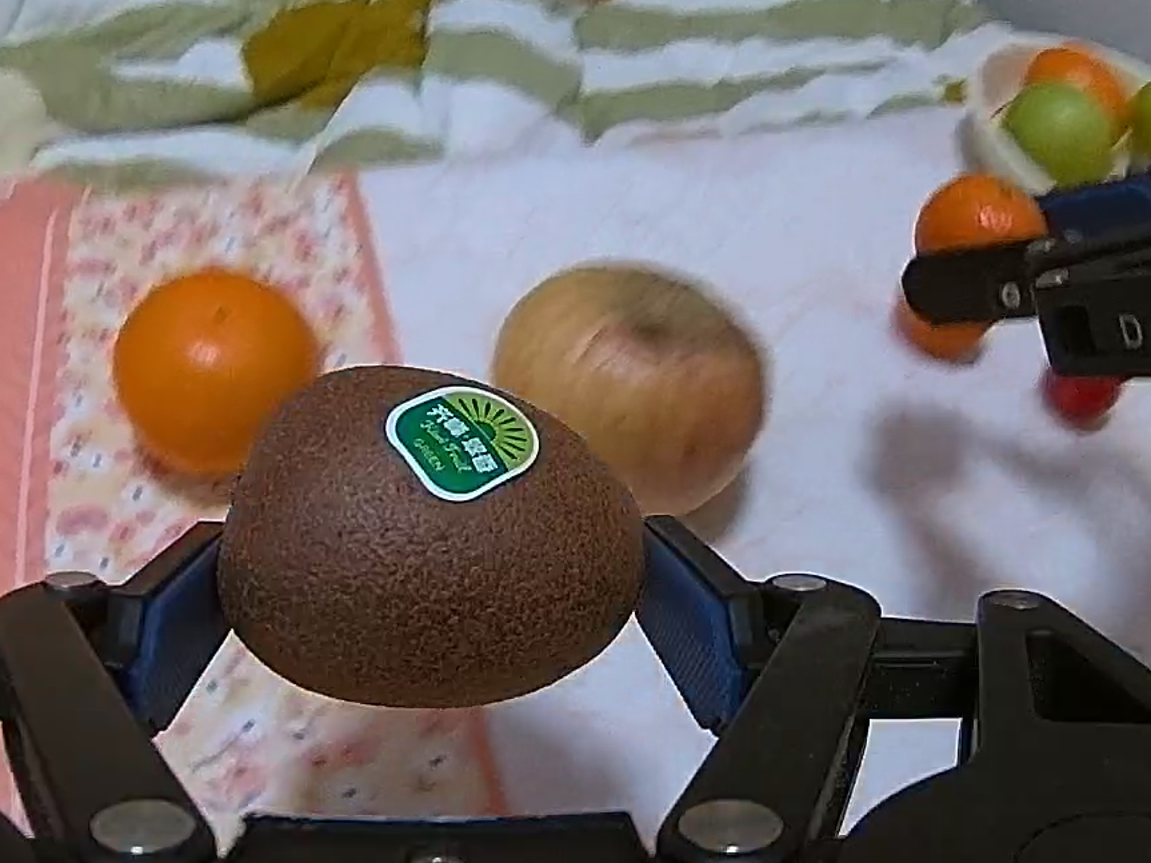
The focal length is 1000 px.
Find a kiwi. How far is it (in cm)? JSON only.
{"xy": [466, 562], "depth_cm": 12.0}
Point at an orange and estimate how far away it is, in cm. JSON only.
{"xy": [207, 356], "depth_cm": 25.2}
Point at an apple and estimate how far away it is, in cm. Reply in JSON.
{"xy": [1051, 122], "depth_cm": 35.2}
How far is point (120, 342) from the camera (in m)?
0.257
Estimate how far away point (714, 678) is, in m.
0.110
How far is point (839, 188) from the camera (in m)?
0.384
